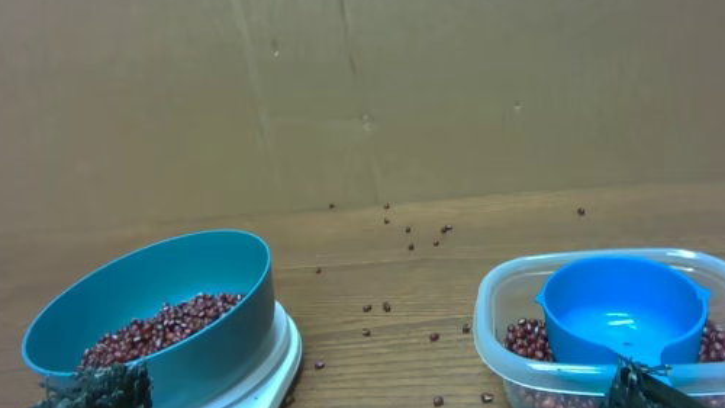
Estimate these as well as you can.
Prompt: Estimate the camera's range to the spot at (213, 397). Roughly is fine.
Response: Relative to the camera, the spot at (213, 397) sits at a depth of 31 cm.

Prompt: What's the distance from my viewpoint to the spot at (26, 90)? Roughly is fine.
Response: From where the picture was taken, the spot at (26, 90) is about 73 cm away.

Prompt: Give the depth of the spot at (364, 144) relative to the camera. Roughly is fine.
Response: The distance between the lens and the spot at (364, 144) is 63 cm.

